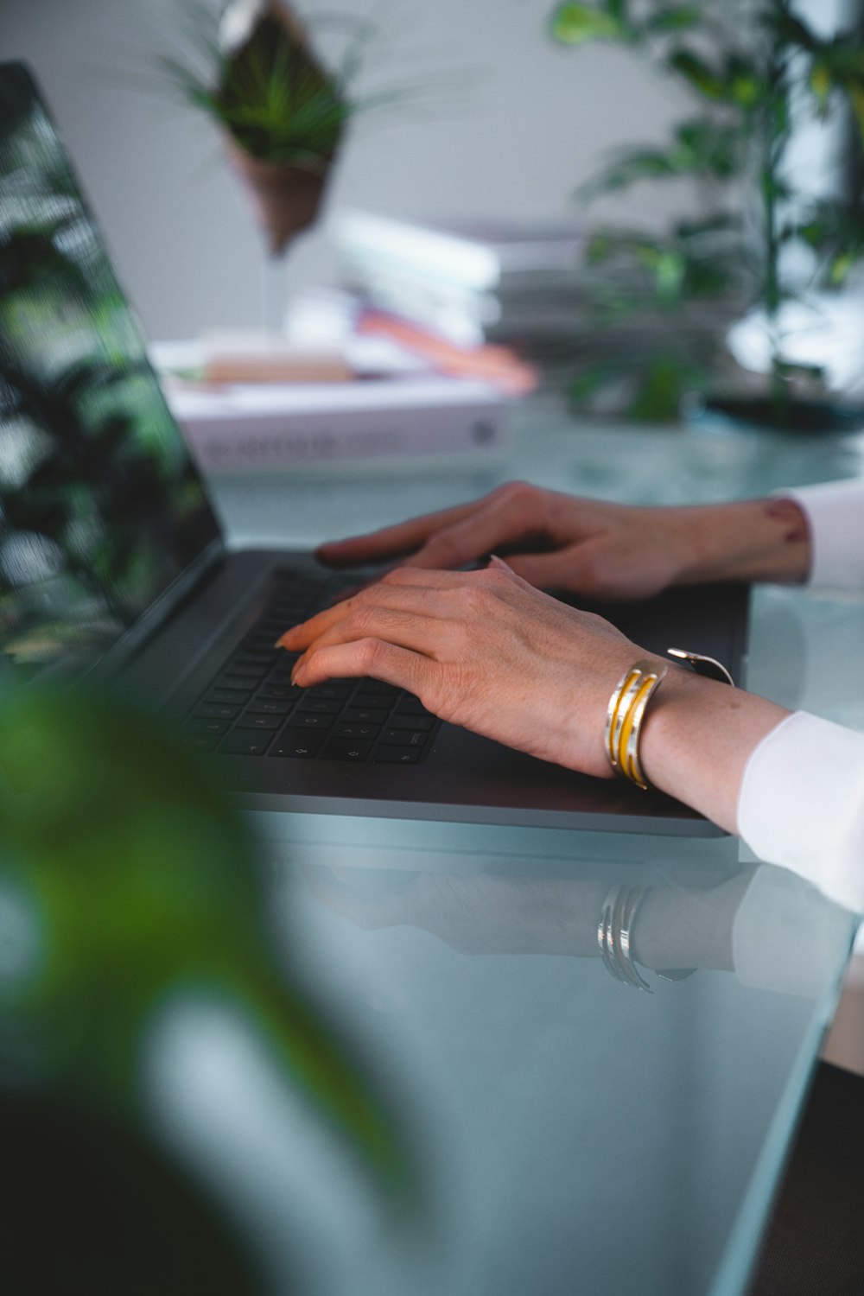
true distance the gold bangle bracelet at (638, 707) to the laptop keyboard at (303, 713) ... 16.9 centimeters
